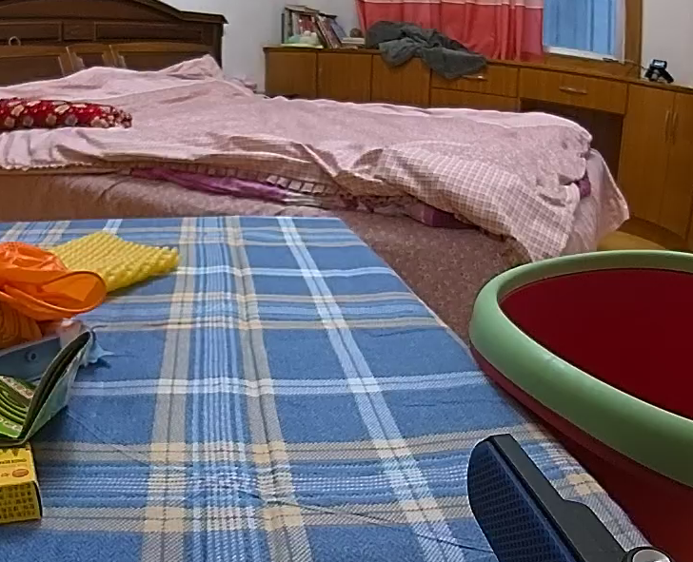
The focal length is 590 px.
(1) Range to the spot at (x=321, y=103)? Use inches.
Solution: 100.8 inches
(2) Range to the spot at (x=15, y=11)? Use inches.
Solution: 78.6 inches
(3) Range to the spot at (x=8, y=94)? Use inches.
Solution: 72.3 inches
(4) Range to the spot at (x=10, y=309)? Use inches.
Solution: 9.2 inches
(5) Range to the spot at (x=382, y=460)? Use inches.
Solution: 8.5 inches
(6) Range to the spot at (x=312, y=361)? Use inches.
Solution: 11.2 inches
